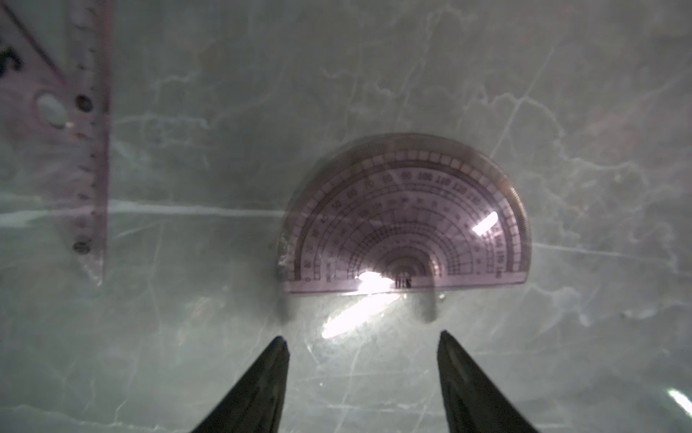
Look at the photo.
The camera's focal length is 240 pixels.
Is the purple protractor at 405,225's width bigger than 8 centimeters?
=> No.
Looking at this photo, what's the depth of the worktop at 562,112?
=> About 7.9 centimeters.
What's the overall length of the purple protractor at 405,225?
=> About 8.8 centimeters.
